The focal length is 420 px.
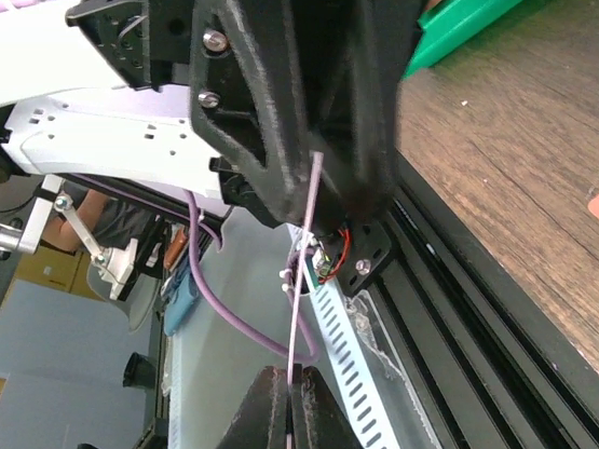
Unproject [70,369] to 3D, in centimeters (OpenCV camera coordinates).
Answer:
(-170.4, 108.1, 301.3)

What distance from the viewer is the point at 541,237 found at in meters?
0.269

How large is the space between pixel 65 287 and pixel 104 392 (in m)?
0.993

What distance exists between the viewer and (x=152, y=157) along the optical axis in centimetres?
36.3

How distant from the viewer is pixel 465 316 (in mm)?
293

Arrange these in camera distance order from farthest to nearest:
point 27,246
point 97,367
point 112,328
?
point 112,328 > point 97,367 > point 27,246

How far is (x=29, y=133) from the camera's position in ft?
1.162

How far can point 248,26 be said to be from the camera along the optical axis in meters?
0.108

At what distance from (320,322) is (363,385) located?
0.093 meters

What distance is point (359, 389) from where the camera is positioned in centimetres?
34.4

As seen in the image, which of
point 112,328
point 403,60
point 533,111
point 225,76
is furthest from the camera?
point 112,328

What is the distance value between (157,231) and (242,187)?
938 millimetres

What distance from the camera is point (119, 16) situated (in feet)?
0.753

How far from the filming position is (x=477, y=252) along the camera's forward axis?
0.306 meters

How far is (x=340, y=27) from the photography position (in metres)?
0.139

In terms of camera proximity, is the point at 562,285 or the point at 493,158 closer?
the point at 562,285

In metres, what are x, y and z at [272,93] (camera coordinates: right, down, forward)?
(-0.007, -0.032, 0.105)

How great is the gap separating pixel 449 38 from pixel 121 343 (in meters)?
3.513

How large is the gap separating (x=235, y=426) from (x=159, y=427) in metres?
0.675

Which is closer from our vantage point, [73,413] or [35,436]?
[35,436]

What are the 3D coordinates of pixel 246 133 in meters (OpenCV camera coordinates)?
(-0.017, -0.030, 0.137)

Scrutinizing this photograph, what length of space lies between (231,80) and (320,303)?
32.2cm

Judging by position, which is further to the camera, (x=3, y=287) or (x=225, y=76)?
(x=3, y=287)
